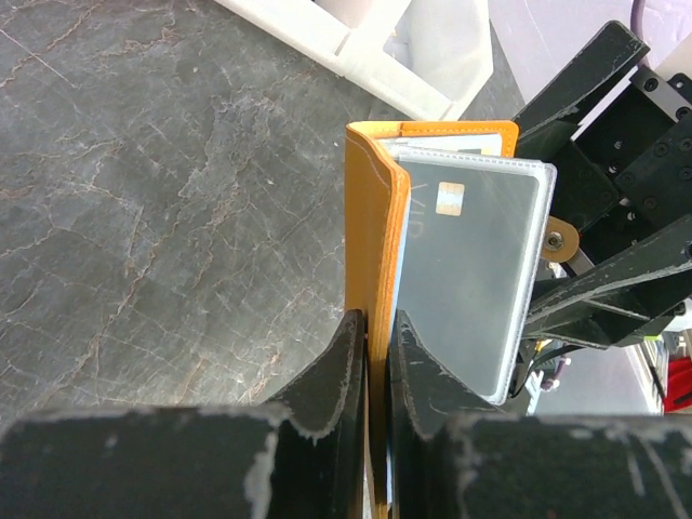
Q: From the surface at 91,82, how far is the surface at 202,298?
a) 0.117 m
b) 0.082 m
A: a)
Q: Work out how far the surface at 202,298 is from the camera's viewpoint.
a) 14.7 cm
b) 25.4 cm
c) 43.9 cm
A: b)
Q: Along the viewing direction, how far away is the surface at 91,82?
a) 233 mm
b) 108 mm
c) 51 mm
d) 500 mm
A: a)
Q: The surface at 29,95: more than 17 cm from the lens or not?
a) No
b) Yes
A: b)
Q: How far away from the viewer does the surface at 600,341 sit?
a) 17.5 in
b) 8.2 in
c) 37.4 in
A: b)
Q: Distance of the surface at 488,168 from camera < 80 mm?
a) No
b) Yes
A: a)
